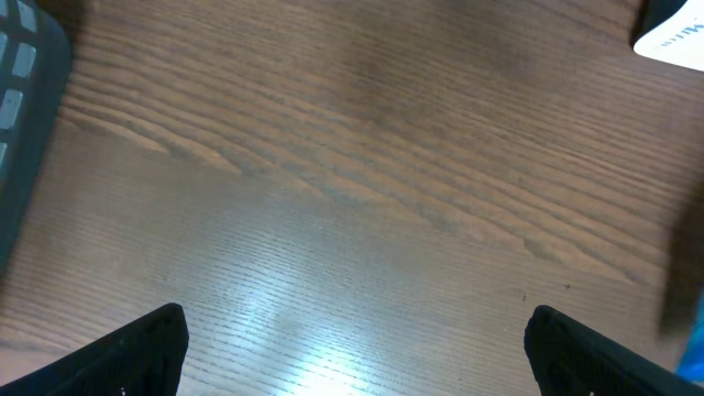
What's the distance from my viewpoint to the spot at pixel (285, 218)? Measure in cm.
29.5 cm.

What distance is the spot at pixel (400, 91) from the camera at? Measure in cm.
29.0 cm.

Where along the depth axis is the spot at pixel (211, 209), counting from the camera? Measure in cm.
29.3 cm.

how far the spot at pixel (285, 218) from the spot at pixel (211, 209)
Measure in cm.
6.1 cm.

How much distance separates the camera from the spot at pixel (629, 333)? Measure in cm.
30.6 cm.

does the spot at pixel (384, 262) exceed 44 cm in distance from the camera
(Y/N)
N.

